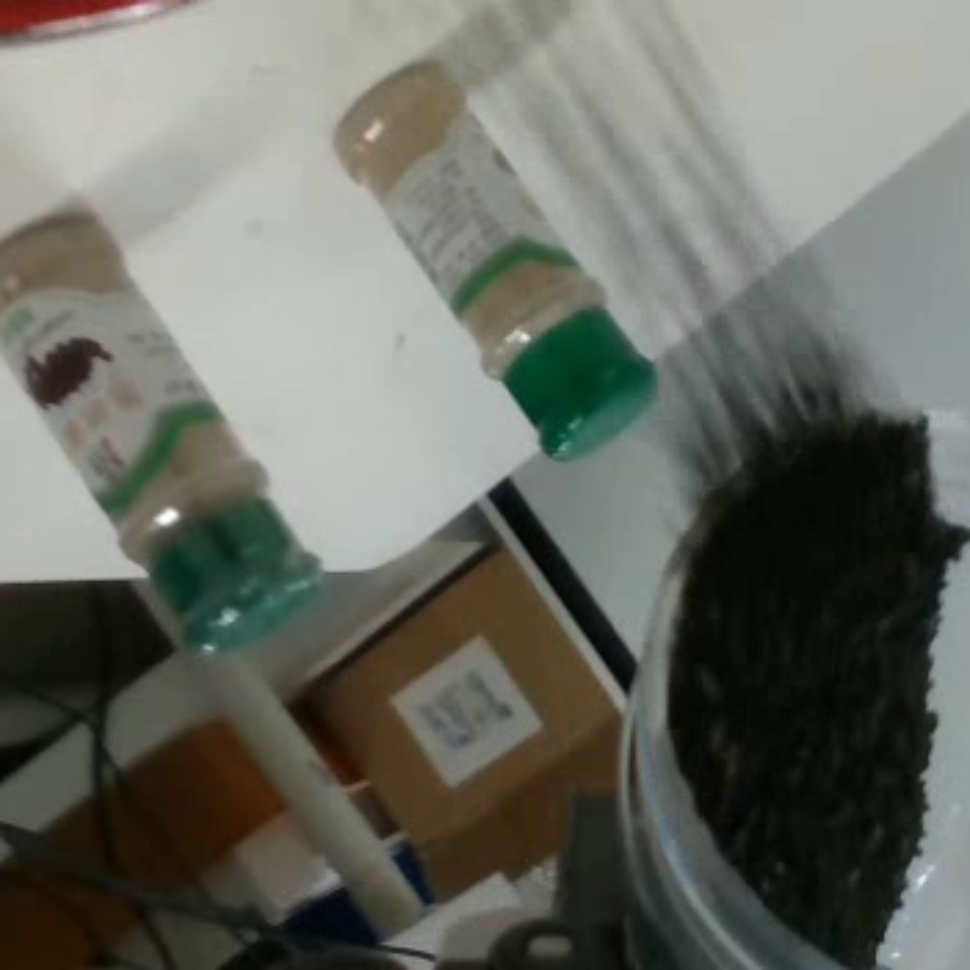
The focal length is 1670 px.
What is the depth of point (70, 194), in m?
0.382
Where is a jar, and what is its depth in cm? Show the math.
Location: (413, 139)
Opposite edges: (378, 87), (615, 434)
Size in the image = sqrt((615 - 378)^2 + (434 - 87)^2) = 420 px
Physical size ≈ 10.4 cm
Depth = focal length * physical size / size in the image = 1670 * 10.4 / 420 = 41.4 cm
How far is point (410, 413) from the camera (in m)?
0.665
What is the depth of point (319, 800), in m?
1.191
